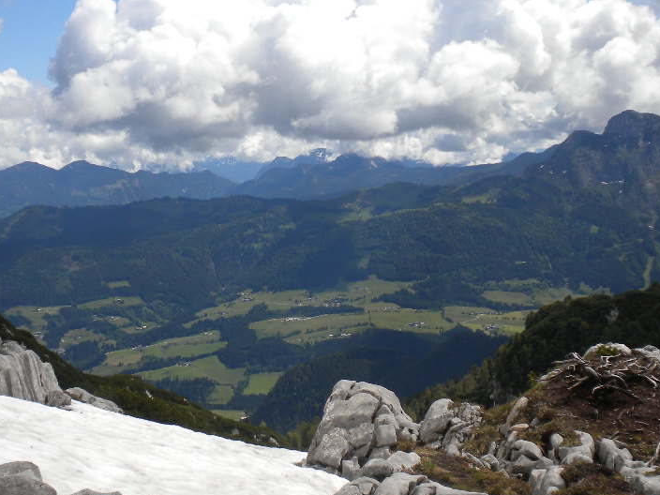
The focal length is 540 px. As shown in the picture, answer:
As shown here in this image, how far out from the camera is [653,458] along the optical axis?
21.8m

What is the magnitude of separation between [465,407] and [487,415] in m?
2.98

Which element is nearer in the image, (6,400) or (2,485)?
(2,485)

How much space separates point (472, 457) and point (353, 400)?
389 inches

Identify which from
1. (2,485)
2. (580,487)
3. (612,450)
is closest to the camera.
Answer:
(2,485)

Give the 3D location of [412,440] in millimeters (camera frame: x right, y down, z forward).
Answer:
(5341, 12557, 34195)

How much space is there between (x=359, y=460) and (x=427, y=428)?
5695 mm

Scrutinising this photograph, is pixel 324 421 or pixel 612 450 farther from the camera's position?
pixel 324 421

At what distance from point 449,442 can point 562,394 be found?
7.20 m

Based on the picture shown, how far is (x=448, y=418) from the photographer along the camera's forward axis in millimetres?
35207

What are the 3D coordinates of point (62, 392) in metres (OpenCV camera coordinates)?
(-20.26, 10.98, 38.52)

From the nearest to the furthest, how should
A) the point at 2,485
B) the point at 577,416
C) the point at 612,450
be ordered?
the point at 2,485 → the point at 612,450 → the point at 577,416

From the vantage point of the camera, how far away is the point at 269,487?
24.0 metres

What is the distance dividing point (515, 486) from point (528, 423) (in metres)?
7.60

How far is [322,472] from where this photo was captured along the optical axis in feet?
96.1

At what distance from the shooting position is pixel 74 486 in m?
19.3

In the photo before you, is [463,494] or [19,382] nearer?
[463,494]

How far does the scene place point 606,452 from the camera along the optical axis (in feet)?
77.1

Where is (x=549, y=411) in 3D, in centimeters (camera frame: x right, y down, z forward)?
(1174, 885, 2889)

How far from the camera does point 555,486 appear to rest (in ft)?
66.6

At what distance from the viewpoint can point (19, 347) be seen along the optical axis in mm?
40140

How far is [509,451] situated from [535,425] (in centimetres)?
246

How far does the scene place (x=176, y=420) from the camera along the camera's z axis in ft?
239
